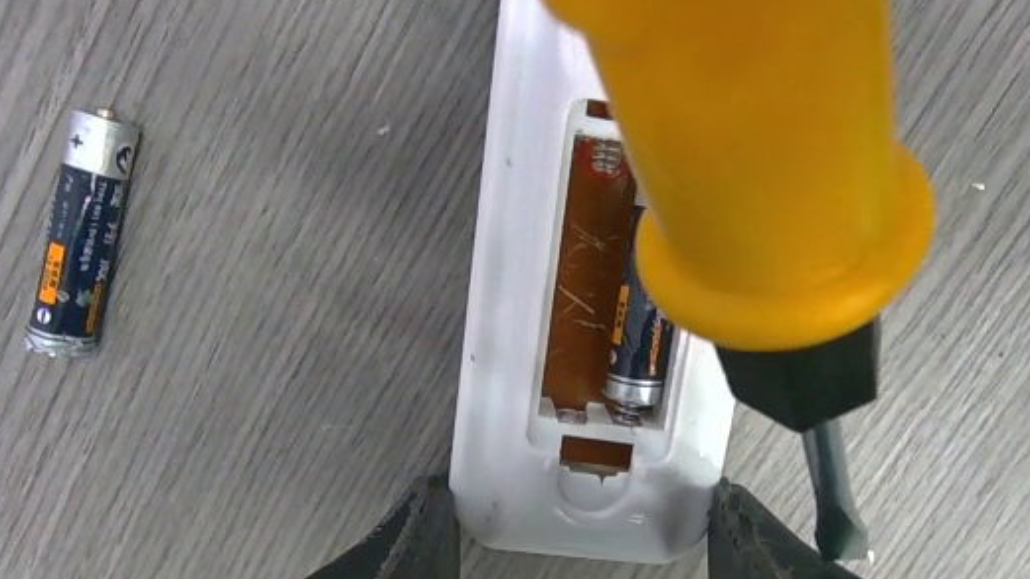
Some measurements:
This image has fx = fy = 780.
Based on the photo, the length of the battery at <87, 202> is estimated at 0.043 metres.
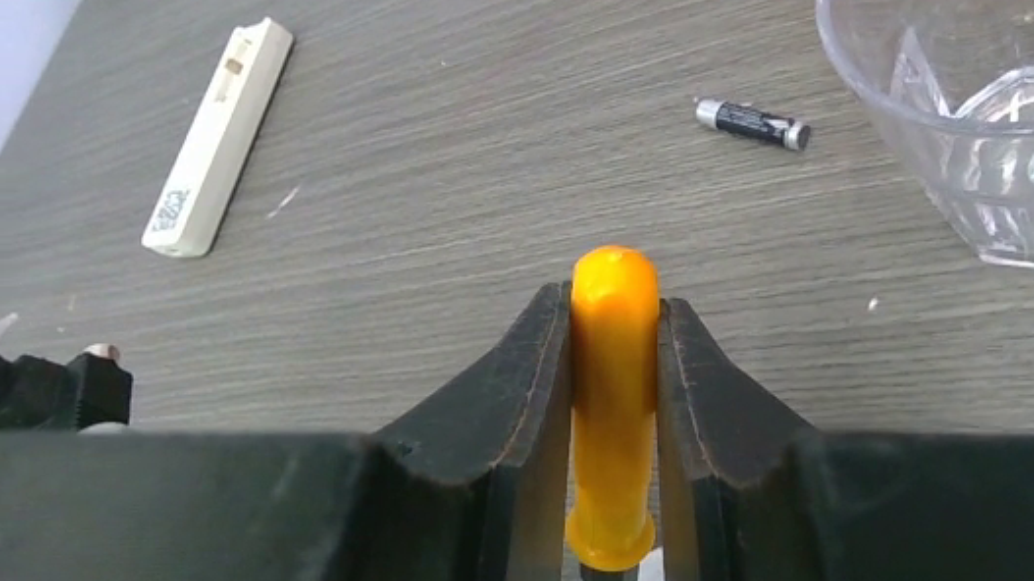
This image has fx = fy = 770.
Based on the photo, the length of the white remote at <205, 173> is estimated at 0.149 metres.
